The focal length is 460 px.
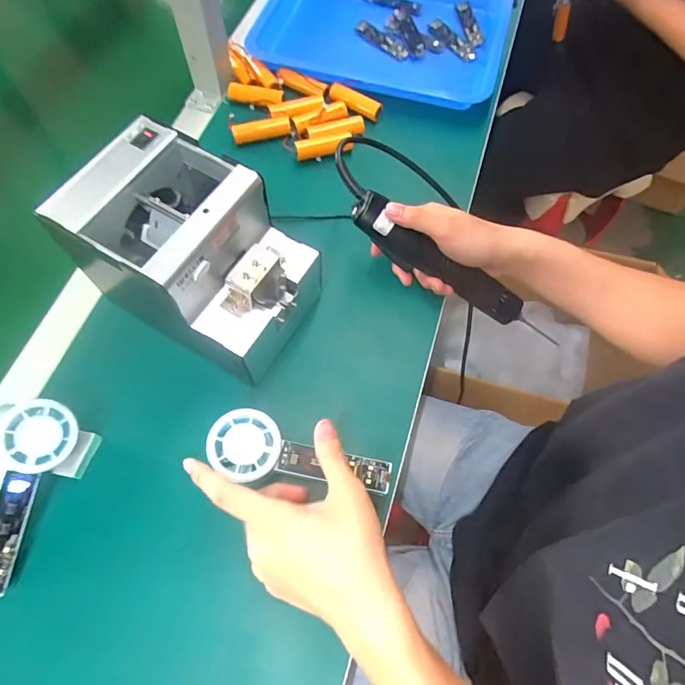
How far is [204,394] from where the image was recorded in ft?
1.460

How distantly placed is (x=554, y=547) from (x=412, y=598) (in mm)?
261

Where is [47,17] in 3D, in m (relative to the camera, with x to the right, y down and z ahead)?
(-0.853, -0.938, 1.321)

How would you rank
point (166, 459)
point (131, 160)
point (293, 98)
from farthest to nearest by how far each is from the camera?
1. point (293, 98)
2. point (166, 459)
3. point (131, 160)

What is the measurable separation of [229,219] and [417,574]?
45.4cm

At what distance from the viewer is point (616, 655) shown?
0.245m

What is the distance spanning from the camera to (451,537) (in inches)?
21.73

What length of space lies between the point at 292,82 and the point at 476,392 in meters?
0.589

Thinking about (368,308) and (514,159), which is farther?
(514,159)

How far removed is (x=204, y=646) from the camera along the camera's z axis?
399 millimetres

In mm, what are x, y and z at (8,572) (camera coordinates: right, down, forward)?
(-262, 181, 359)

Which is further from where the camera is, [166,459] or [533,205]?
[533,205]

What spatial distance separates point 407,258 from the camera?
1.522 feet

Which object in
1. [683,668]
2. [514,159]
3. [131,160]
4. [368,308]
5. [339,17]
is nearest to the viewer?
[683,668]

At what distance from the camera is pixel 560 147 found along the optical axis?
90.0cm

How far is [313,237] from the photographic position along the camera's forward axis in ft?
1.747

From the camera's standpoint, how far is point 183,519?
43.3cm

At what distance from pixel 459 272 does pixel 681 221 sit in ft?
4.951

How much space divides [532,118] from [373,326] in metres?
0.658

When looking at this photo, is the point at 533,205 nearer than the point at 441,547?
No

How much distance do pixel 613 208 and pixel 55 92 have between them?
5.993 ft

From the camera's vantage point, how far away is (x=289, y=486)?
377 millimetres

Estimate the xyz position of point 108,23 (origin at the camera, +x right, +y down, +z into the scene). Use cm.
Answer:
(-68.7, -93.8, 134.4)
